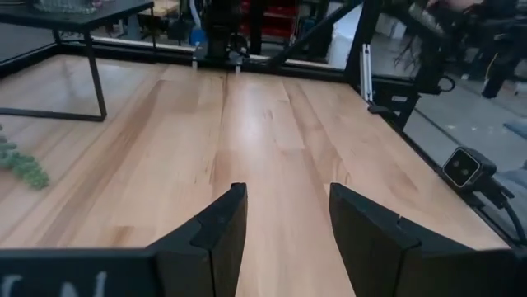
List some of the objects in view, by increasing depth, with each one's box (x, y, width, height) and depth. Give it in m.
green succulent plant: [0, 134, 49, 56], 0.282 m
small black camera: [442, 147, 55, 44], 0.363 m

